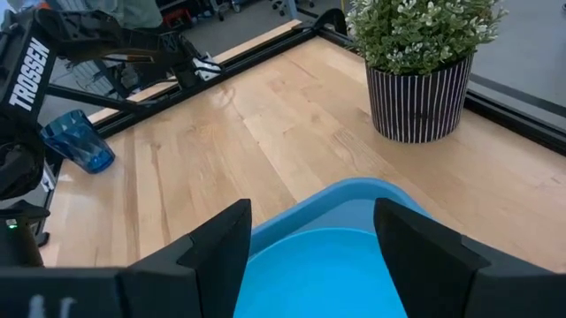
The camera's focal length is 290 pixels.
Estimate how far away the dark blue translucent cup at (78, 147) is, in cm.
53.7
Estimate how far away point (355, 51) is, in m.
0.630
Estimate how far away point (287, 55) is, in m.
0.714
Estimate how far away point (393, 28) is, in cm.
31.5
